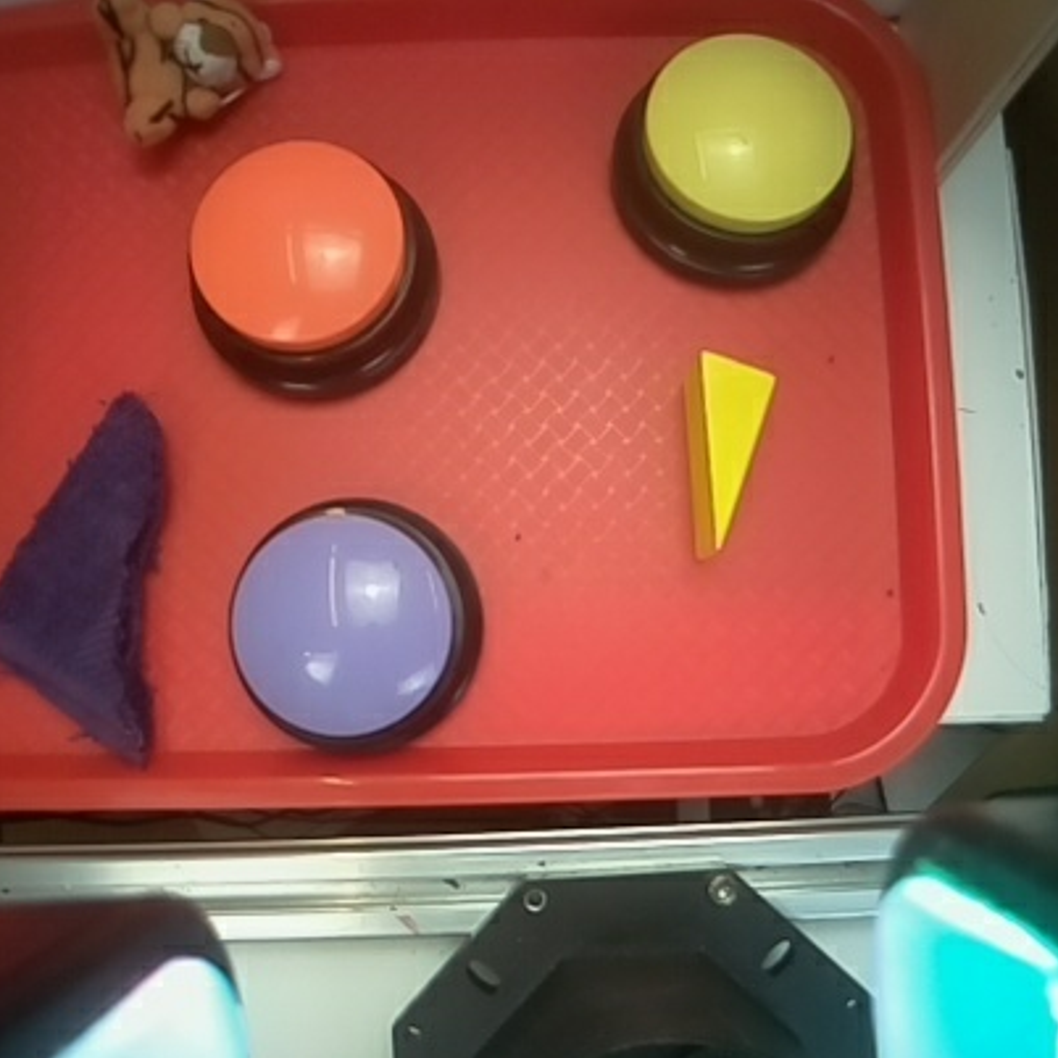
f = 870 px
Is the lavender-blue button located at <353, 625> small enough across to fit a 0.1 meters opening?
yes
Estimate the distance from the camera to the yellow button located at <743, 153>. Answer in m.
0.286
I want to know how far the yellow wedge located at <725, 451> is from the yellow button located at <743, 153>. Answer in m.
0.103
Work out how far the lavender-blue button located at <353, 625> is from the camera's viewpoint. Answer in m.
0.276
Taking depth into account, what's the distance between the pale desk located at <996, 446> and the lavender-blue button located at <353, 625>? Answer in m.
0.241
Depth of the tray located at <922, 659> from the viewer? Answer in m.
0.302
